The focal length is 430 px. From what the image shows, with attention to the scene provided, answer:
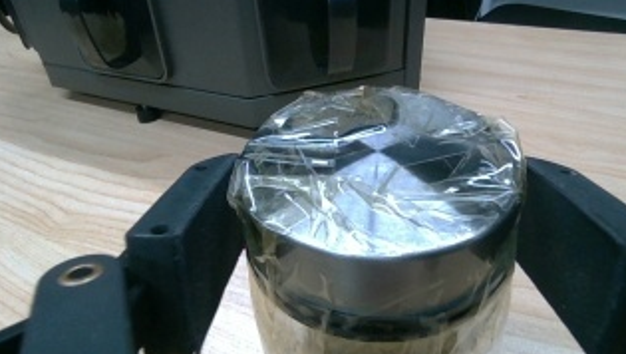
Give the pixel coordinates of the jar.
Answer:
(376, 213)

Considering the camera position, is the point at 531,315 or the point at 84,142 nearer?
the point at 531,315

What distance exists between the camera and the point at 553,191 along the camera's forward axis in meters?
0.076

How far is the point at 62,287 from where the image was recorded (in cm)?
6.2

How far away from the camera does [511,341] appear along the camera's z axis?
0.136 metres

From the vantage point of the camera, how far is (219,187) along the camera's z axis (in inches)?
3.27

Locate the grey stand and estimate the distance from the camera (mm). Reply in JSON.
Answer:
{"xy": [217, 4], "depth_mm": 199}

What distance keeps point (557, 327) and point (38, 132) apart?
11.55 inches

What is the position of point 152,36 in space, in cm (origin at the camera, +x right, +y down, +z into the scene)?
(-8.4, -7.4, 22.7)

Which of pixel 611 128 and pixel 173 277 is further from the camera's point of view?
pixel 611 128

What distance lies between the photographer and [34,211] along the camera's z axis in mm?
209

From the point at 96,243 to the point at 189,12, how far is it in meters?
0.114

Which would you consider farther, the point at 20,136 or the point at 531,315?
the point at 20,136

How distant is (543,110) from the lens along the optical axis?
0.254 meters

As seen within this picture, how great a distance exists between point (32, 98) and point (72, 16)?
0.448 feet

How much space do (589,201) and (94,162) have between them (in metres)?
0.234

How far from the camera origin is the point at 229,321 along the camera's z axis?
0.501ft

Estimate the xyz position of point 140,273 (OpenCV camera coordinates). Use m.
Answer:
(-0.026, 0.014, 0.068)

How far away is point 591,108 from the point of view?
25.0cm
